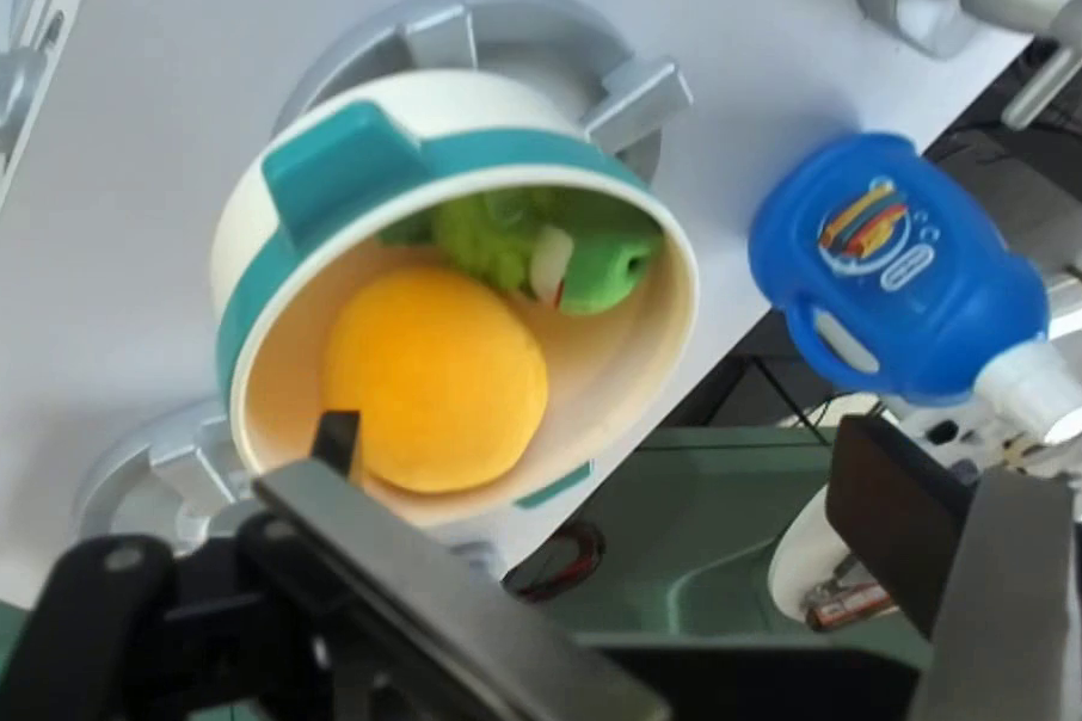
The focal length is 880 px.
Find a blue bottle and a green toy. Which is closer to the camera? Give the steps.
Blue bottle: pixel (895, 281), depth ≈ 28.4 cm
Green toy: pixel (560, 245), depth ≈ 22.1 cm
Compare the depths: 22.1 < 28.4
Answer: green toy
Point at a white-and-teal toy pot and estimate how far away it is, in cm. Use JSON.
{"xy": [428, 137], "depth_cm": 18.9}
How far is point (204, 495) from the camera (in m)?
0.315
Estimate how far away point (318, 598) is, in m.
0.097
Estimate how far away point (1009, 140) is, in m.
1.882
